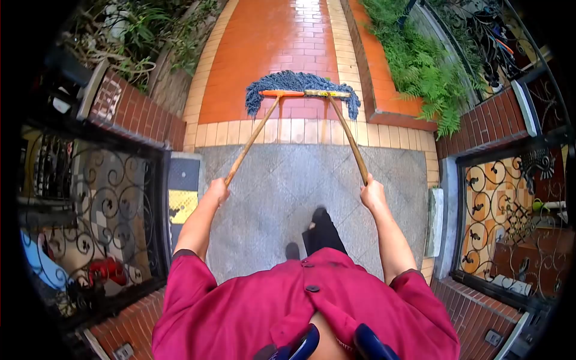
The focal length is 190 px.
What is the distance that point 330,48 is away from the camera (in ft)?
4.727

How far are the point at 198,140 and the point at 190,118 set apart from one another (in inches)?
9.99

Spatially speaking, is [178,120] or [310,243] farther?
[178,120]

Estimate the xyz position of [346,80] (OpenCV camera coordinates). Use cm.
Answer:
(41.6, -89.4, 138.9)

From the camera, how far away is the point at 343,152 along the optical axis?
1349 mm

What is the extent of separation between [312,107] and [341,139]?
0.345 m

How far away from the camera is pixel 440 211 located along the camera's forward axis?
4.002 feet

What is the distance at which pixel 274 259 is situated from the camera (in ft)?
4.240

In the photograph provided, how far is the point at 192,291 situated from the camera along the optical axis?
0.206m

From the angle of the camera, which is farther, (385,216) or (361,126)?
(361,126)

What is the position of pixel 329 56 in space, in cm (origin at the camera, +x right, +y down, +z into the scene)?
(29.0, -118.6, 141.5)

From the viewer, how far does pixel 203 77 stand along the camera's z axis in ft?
4.537

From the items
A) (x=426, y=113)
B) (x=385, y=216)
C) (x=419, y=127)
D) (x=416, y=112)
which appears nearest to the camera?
(x=385, y=216)

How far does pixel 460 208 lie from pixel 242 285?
5.665 feet

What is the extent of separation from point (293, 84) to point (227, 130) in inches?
25.63

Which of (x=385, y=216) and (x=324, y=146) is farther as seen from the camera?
(x=324, y=146)

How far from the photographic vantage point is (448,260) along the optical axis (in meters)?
1.125

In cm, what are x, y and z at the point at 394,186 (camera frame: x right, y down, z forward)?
(75.7, 2.4, 130.9)

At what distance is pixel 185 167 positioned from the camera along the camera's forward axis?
124.0 centimetres

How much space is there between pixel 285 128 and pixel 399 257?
122.9 cm

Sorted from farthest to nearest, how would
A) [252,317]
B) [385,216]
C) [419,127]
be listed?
[419,127]
[385,216]
[252,317]

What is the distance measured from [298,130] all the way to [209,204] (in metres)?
1.033

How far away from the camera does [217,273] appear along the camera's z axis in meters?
1.282
